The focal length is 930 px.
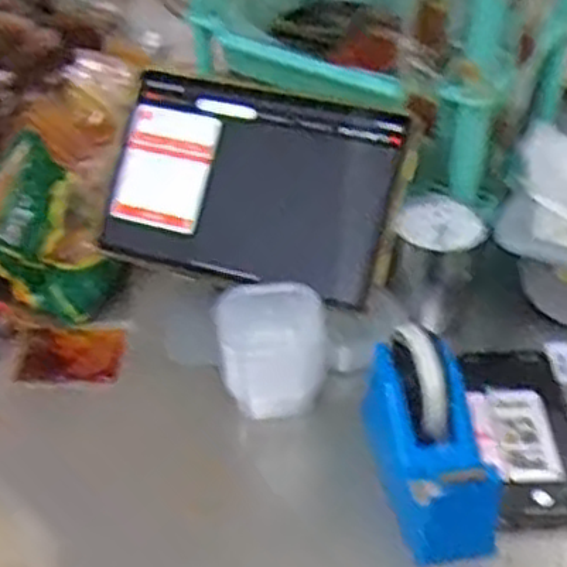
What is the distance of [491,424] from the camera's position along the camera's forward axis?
72.0 centimetres

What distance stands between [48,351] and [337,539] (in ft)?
0.977

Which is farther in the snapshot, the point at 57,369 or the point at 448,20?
the point at 57,369

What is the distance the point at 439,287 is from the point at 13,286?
38.1 cm

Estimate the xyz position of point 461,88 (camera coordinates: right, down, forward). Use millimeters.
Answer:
(142, -155, 755)

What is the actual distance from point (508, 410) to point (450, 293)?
114 millimetres

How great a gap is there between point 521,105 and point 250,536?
1.443 ft

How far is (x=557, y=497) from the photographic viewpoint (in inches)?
26.40

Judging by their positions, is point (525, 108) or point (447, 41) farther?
point (525, 108)

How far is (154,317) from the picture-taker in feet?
2.669

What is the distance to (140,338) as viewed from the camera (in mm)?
812

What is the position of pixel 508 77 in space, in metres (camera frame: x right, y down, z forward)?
(0.181, -0.166, 0.765)

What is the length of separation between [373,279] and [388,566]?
0.245 m

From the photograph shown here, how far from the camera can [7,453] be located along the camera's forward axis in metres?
0.766

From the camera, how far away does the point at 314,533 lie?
786 millimetres

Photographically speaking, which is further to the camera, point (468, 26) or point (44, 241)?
point (44, 241)

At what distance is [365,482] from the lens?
0.777m

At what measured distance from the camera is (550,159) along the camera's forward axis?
2.830 ft

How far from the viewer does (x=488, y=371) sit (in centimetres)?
77.8

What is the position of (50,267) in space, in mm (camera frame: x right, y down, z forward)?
(-212, -14, 843)

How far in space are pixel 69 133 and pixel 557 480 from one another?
2.155 ft
